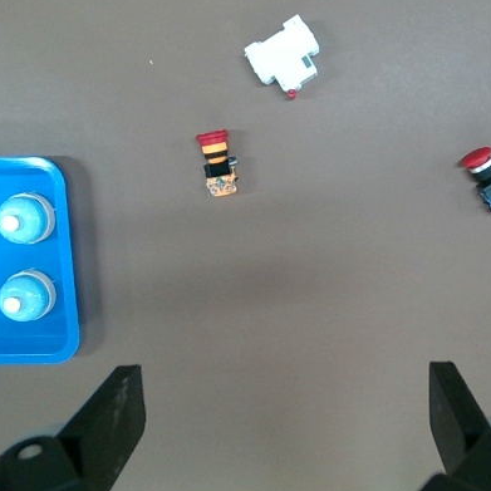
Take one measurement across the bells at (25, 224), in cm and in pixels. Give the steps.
True span ≈ 6.3 cm
Opposite edges: (25, 192), (25, 244)
Span in the image = 244 − 192 = 52 px
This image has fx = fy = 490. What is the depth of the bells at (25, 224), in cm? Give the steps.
Depth = focal length × true span / span in the image = 490 × 6.3 / 52 = 59.4 cm
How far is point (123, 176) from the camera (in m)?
0.607
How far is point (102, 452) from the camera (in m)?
0.121
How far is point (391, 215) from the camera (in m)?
0.602
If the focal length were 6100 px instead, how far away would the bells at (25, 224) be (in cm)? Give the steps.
Depth = focal length × true span / span in the image = 6100 × 6.3 / 52 = 739.0 cm
